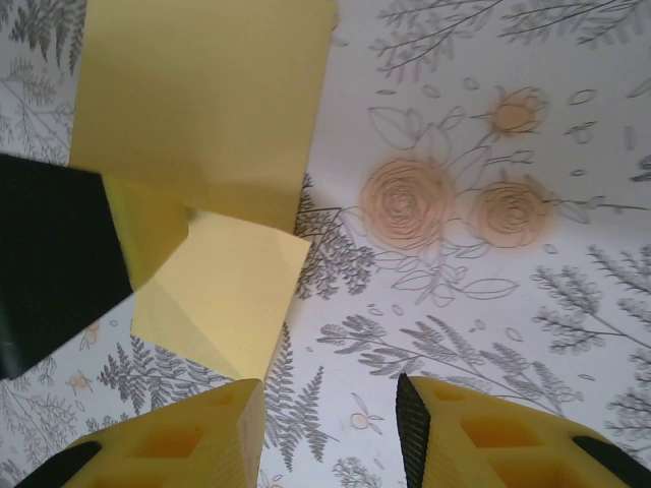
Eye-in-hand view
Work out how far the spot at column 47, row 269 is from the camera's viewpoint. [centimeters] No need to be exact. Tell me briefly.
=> From the lens, the spot at column 47, row 269 is about 10 centimeters away.
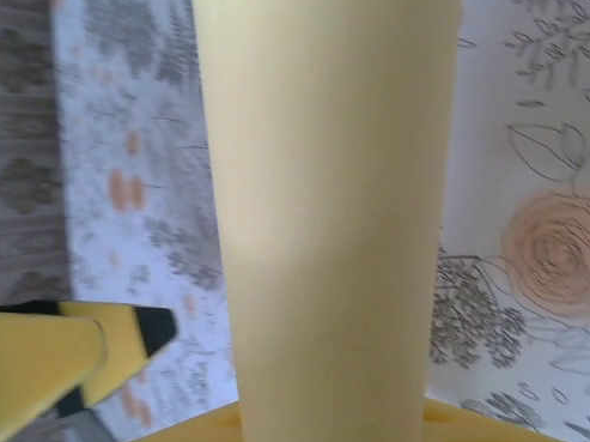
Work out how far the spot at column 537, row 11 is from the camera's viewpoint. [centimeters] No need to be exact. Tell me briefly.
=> From the lens, the spot at column 537, row 11 is about 14 centimeters away.
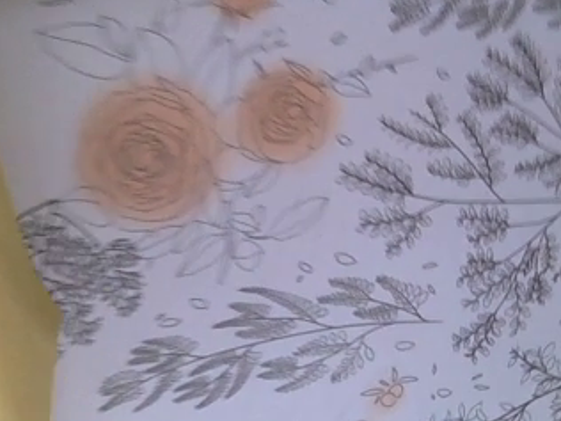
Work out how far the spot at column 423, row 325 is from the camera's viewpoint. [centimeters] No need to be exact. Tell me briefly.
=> From the lens, the spot at column 423, row 325 is about 23 centimeters away.
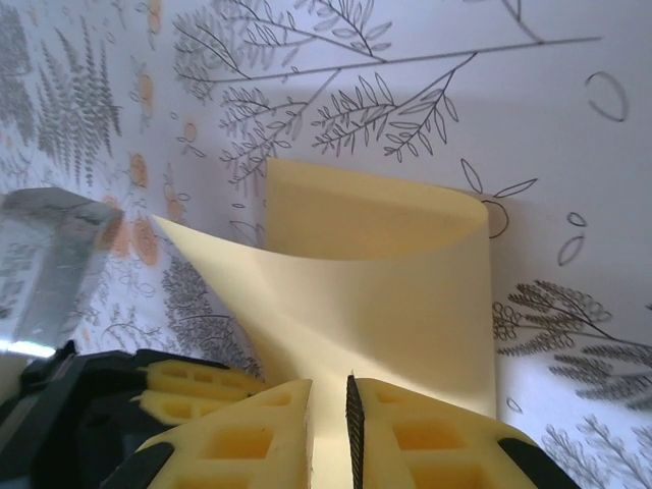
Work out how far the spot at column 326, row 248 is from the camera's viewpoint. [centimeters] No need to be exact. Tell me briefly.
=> From the lens, the spot at column 326, row 248 is about 13 centimeters away.
